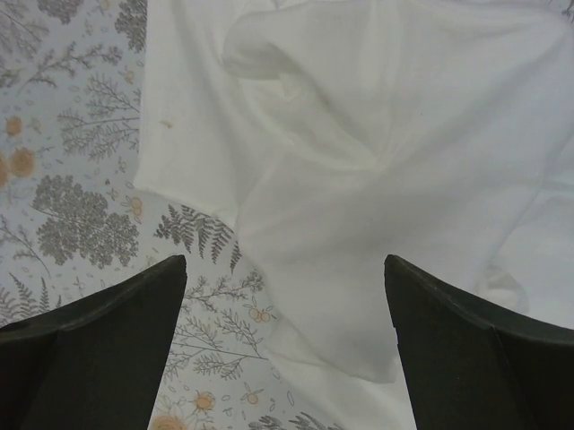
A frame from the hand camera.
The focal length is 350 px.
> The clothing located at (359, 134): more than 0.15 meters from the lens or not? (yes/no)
Yes
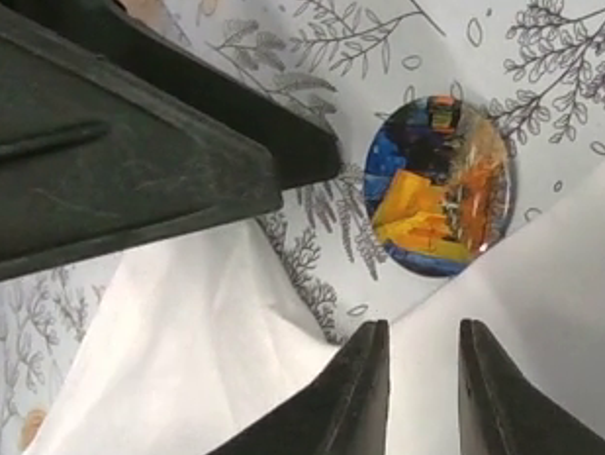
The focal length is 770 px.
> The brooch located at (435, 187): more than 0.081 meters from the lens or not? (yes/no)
Yes
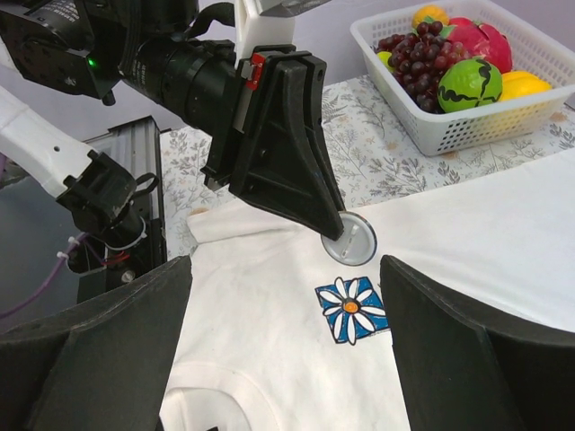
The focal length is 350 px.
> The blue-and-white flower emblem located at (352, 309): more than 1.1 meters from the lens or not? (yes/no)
No
